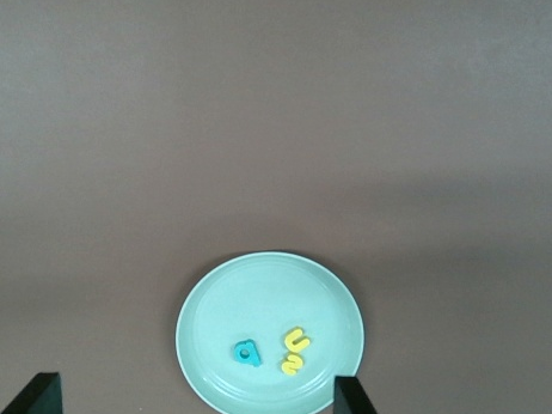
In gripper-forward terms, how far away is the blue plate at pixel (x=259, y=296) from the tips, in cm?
33
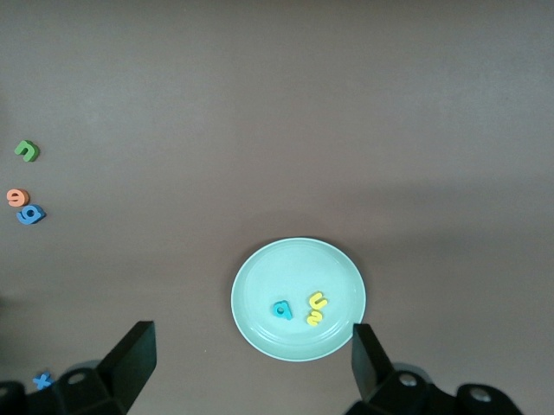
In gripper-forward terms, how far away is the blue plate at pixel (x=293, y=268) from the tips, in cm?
33
